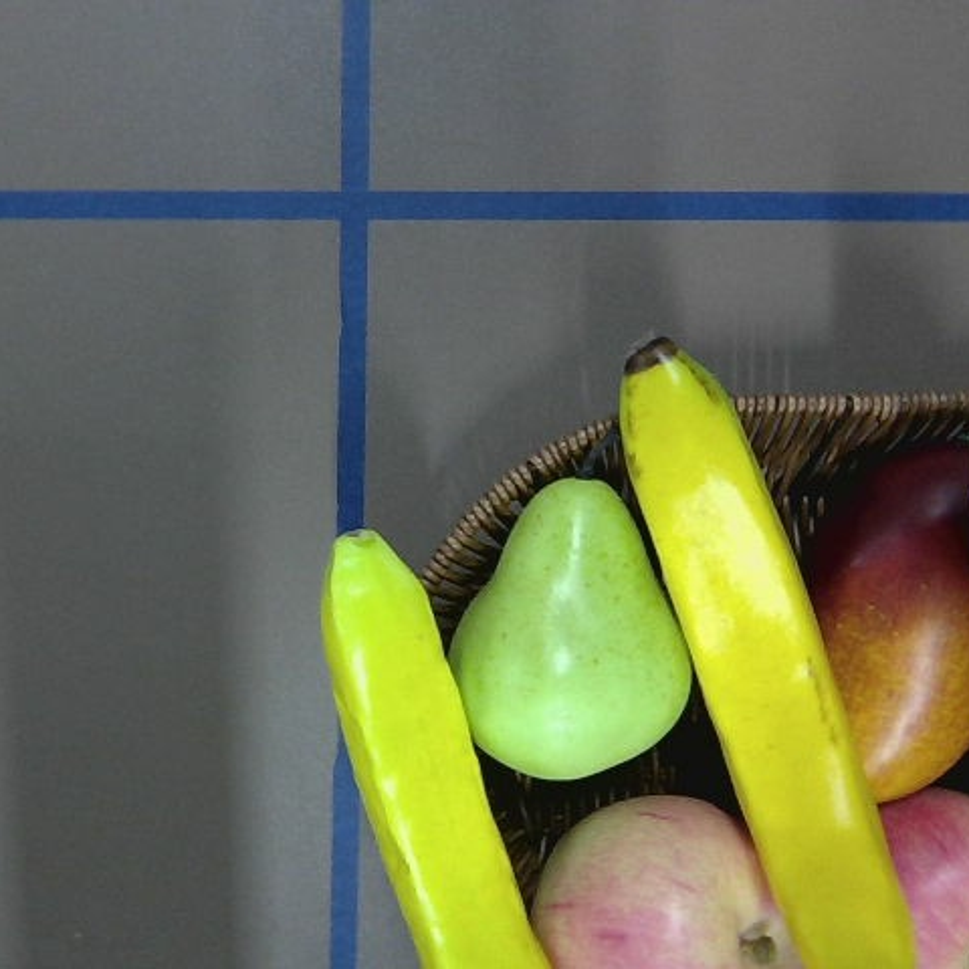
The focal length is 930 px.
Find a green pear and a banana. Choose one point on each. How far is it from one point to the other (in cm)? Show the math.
Green pear: at (568, 651), depth ≈ 27.2 cm
Banana: at (733, 580), depth ≈ 26.9 cm
Gap across the image ≈ 5.2 cm
Depth gap = 27.2 - 26.9 = 0.3 cm
Distance = √(gap across the image² + depth gap²) = √(5.2² + 0.3²) = 5.2 cm
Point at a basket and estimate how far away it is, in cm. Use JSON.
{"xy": [810, 443], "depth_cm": 31.3}
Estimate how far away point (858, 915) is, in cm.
25.7
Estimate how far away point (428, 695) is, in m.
0.27
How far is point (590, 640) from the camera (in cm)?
27.2
